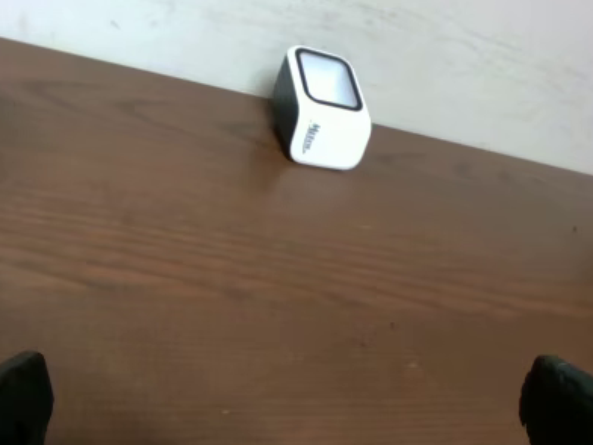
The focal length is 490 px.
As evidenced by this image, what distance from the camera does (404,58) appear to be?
0.625 m

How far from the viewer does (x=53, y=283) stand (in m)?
0.285

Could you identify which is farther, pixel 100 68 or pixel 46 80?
pixel 100 68

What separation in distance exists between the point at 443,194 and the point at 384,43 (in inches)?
7.88

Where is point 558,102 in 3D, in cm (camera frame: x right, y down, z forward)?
(39.3, -18.1, 73.8)

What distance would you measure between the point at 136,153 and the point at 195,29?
19.3cm

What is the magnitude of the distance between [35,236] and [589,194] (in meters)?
0.801

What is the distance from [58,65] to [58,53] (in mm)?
28

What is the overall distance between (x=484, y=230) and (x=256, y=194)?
275mm

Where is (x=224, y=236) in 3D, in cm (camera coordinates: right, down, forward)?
(-5.6, 1.1, 37.8)

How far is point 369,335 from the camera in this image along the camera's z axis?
356mm

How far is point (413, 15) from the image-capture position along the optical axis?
1.940 feet

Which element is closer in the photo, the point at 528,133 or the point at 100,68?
the point at 100,68

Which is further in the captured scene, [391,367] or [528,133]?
[528,133]

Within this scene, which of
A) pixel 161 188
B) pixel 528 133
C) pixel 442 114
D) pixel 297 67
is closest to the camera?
pixel 161 188

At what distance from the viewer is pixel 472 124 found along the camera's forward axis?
72.2cm

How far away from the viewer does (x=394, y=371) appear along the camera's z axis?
0.338 metres

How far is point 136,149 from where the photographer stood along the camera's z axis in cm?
42.3

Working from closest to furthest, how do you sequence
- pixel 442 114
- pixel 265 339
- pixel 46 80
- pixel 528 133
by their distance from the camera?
pixel 265 339 < pixel 46 80 < pixel 442 114 < pixel 528 133

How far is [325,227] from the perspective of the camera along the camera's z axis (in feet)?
1.442

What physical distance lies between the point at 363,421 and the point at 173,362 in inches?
4.66

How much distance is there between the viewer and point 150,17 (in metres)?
0.513

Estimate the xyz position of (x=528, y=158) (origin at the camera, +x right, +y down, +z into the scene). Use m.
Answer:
(0.375, -0.105, 0.799)
